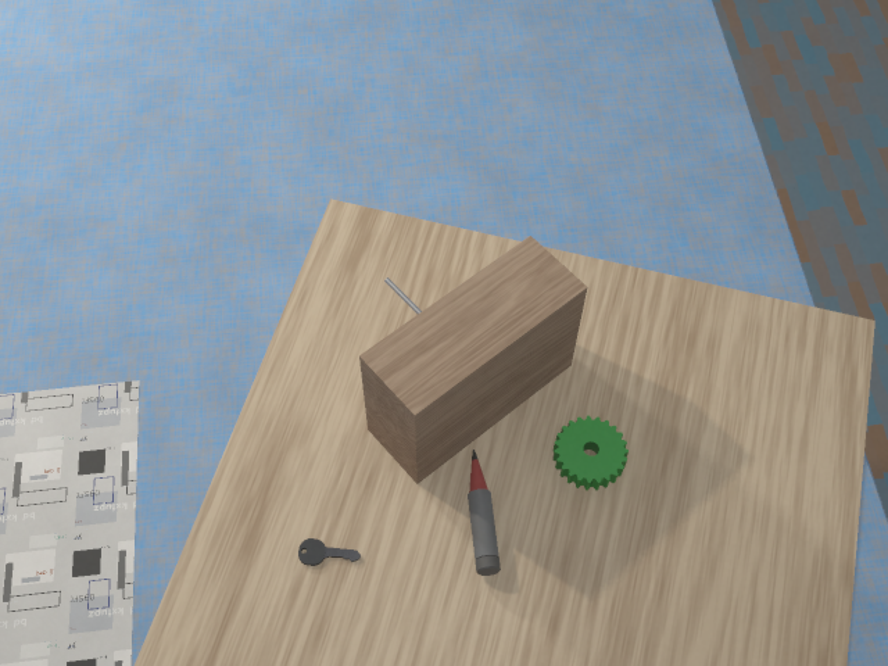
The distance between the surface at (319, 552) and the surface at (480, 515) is 11 centimetres.
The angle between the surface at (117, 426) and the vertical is 90°.
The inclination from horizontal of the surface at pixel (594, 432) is 0°.
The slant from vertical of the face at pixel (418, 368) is 90°.
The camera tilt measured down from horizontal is 58°.
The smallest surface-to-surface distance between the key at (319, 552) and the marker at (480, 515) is 8 centimetres.
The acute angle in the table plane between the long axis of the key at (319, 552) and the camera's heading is 85°.
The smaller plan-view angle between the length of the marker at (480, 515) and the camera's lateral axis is 84°.
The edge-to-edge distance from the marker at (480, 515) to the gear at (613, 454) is 5 centimetres.
